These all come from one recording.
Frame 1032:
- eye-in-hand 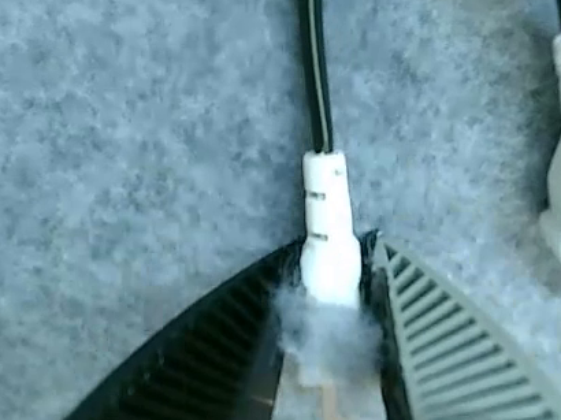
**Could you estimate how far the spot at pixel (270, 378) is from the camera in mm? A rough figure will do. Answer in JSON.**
{"result_mm": 110}

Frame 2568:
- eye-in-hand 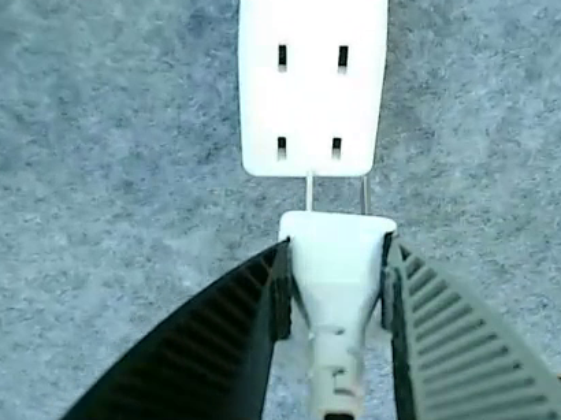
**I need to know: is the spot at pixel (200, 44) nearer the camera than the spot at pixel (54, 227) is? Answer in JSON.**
{"result": true}

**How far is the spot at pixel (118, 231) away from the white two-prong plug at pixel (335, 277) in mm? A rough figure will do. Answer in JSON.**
{"result_mm": 75}

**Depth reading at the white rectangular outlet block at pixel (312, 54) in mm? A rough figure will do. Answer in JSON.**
{"result_mm": 121}

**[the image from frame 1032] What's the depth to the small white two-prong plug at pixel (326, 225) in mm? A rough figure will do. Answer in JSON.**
{"result_mm": 120}

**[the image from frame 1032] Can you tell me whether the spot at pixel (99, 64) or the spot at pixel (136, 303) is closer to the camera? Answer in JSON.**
{"result": "spot at pixel (99, 64)"}

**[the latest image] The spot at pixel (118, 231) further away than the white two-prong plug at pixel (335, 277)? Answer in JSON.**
{"result": true}

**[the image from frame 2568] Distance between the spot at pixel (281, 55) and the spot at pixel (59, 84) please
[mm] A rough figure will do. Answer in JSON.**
{"result_mm": 56}

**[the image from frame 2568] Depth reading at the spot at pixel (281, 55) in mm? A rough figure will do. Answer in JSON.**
{"result_mm": 122}

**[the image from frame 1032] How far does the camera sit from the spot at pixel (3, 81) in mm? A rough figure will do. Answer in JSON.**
{"result_mm": 136}

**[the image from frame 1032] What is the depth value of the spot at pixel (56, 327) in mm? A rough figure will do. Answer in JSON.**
{"result_mm": 163}

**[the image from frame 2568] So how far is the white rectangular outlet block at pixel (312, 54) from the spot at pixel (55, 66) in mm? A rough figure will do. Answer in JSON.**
{"result_mm": 61}

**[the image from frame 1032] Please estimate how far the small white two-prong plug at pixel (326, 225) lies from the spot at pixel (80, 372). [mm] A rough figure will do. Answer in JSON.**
{"result_mm": 87}

